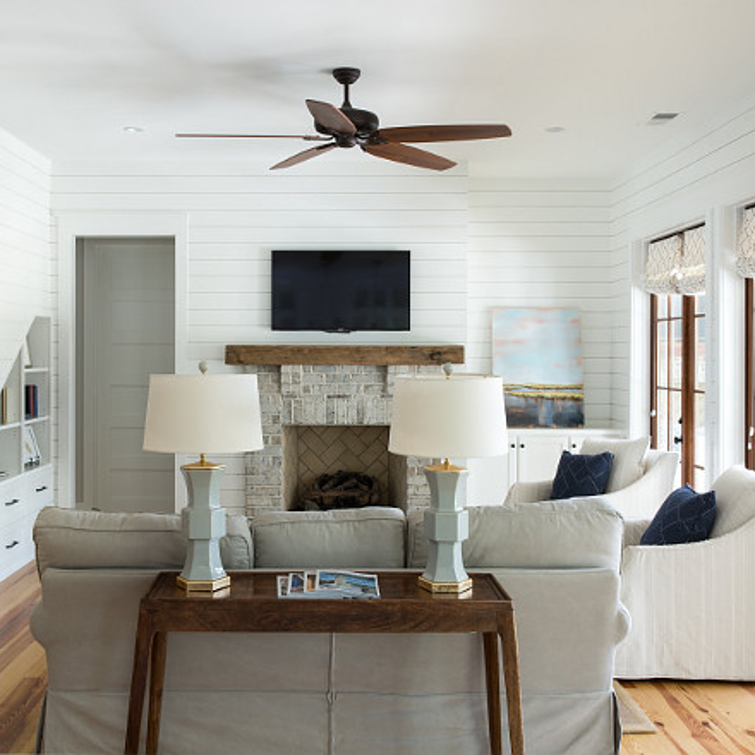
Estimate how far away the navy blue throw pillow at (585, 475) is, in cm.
504.3
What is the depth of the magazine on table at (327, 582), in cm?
269.1
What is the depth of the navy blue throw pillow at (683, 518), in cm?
384.3
